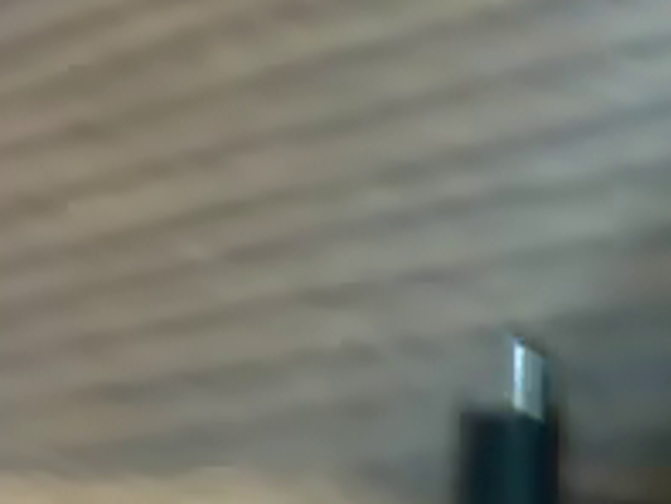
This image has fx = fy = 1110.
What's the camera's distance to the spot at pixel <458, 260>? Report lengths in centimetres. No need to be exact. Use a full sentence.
The spot at pixel <458, 260> lies at roughly 13 centimetres from the camera.
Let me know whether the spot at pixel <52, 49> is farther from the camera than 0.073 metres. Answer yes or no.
Yes.
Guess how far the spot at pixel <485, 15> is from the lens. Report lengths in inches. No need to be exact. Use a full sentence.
From the viewpoint of this photo, the spot at pixel <485, 15> is 5 inches away.
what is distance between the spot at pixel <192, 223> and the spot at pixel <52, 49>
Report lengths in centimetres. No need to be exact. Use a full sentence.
Measured in 3D, the distance from the spot at pixel <192, 223> to the spot at pixel <52, 49> is 3 centimetres.
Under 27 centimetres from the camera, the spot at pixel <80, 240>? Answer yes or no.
Yes.
